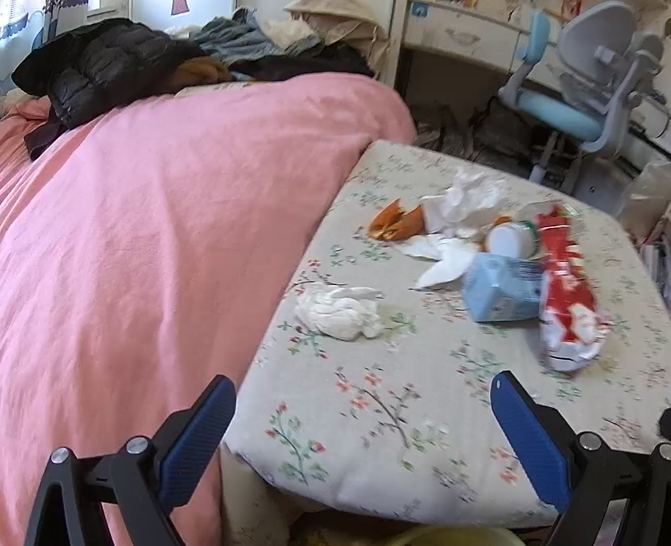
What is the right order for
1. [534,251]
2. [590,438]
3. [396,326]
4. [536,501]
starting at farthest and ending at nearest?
[534,251]
[396,326]
[536,501]
[590,438]

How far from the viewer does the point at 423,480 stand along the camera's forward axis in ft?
0.488

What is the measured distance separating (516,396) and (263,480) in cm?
16.9

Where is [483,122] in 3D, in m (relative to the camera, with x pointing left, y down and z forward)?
(-0.710, -0.755, 1.316)

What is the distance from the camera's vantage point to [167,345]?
0.178 m

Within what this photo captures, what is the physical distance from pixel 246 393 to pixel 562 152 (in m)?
1.731

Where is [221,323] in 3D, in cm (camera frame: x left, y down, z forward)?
(8.0, 3.4, 21.1)

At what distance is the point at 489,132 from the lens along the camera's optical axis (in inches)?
51.92

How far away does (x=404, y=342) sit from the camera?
0.222m

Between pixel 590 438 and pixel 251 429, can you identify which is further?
pixel 251 429

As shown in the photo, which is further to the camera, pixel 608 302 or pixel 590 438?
pixel 608 302

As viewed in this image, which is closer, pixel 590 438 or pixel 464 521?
pixel 590 438

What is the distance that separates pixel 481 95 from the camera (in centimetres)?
134.9

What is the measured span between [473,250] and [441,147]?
4.102 ft

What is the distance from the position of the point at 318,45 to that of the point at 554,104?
0.704 meters

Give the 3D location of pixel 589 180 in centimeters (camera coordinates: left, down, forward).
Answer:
(-100.4, -39.2, 93.3)

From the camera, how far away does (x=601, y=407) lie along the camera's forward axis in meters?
0.177

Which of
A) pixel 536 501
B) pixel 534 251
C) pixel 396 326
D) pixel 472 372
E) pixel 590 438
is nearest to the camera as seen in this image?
pixel 590 438

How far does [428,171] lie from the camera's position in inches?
17.05

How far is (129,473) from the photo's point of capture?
0.053 meters

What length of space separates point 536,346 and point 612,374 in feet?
0.313

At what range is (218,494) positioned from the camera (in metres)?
0.155

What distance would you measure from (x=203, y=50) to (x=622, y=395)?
3.641 feet
